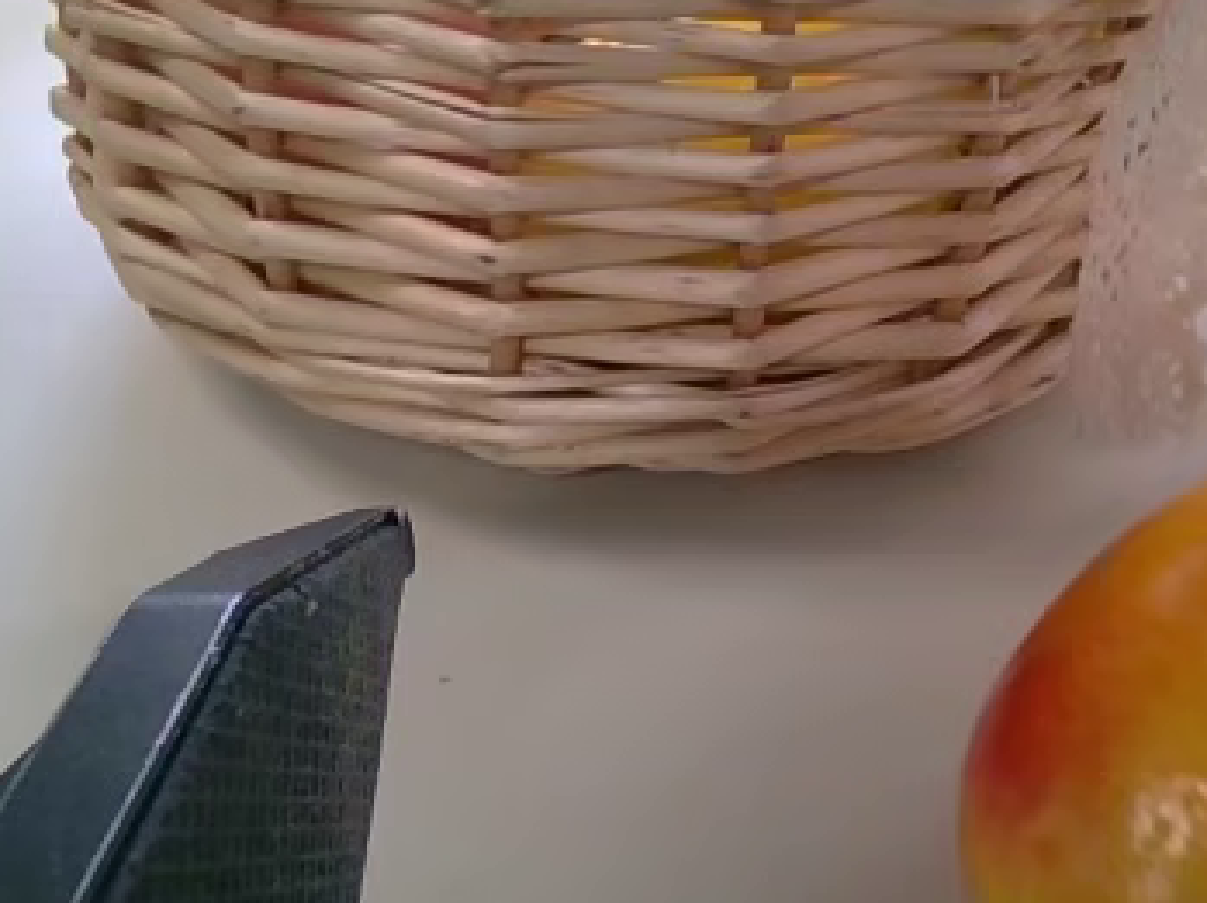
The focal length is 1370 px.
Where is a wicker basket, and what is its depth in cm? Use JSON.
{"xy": [565, 115], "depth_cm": 16.8}
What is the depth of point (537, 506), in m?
0.220
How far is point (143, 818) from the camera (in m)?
0.062
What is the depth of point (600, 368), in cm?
19.0
